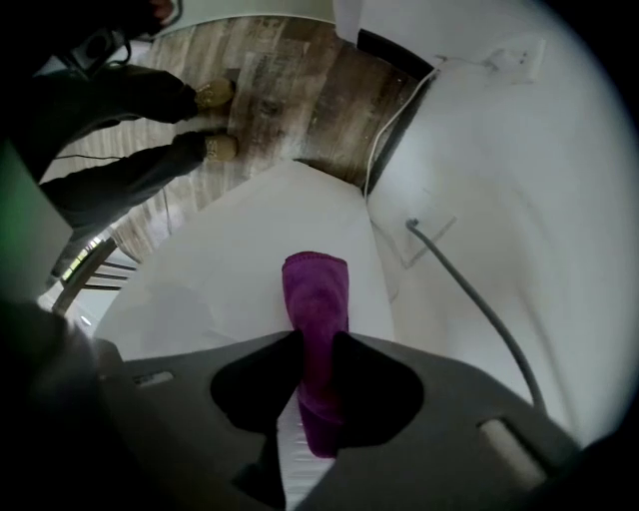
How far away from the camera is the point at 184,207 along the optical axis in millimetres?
673

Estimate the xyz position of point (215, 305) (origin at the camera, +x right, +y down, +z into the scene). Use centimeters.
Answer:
(-9.0, 4.4, 11.1)

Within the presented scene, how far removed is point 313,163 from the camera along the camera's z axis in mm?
489

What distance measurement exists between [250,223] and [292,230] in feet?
0.197

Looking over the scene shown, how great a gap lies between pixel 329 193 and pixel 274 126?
13.28 inches

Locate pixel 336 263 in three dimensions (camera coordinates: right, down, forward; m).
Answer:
(0.013, 0.007, 0.122)

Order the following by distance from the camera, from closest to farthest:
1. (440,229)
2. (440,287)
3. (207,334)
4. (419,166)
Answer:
(207,334) → (440,287) → (440,229) → (419,166)

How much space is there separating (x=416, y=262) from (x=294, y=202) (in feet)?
0.749

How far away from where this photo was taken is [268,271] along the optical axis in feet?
0.509

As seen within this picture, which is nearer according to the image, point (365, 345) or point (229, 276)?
point (365, 345)

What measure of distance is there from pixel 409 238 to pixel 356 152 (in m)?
0.410

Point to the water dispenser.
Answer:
(240, 269)

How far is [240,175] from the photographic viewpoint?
21.22 inches

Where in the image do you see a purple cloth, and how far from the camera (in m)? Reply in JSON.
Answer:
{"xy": [317, 294], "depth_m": 0.108}

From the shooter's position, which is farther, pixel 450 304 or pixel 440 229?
pixel 440 229

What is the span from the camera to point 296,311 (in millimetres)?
108

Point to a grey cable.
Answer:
(469, 290)

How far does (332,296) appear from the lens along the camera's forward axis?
0.110 meters

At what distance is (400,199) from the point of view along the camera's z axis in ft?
0.825

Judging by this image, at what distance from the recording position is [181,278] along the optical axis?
11.0cm
